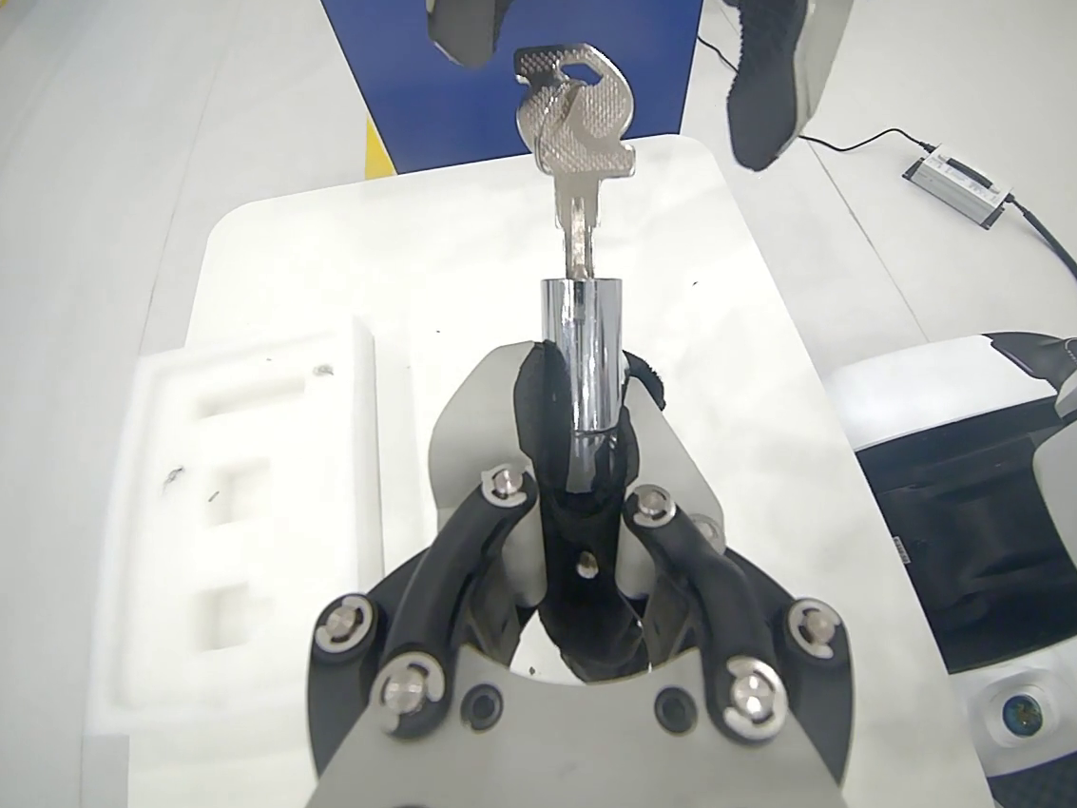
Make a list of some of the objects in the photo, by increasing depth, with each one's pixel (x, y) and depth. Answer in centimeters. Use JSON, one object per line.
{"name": "white foam tray", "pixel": [244, 501], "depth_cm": 34.2}
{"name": "silver power adapter", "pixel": [941, 173], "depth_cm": 127.4}

